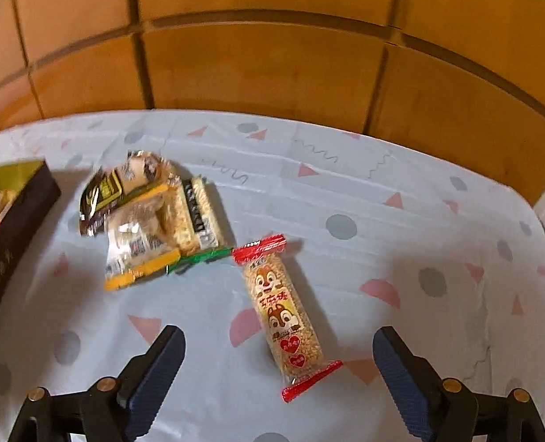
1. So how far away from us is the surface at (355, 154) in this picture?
Around 33.9cm
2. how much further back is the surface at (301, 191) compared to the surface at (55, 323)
Around 11.4cm
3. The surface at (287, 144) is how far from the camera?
Around 34.4cm
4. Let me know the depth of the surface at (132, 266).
Around 19.2cm
